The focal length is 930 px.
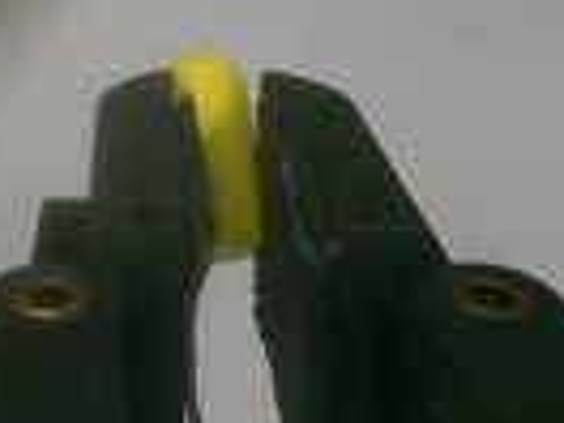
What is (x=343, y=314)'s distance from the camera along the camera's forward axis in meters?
0.075

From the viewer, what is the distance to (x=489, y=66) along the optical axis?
1.031ft

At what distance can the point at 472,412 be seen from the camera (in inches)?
2.54

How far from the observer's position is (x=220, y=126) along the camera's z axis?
0.309 ft

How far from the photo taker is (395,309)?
0.248 ft

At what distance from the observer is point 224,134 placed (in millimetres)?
94

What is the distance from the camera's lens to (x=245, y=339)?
9.98 inches

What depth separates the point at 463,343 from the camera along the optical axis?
6.8 cm

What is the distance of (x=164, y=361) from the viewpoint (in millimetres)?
75

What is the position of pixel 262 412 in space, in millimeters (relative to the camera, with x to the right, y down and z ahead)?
(-6, 50, 244)
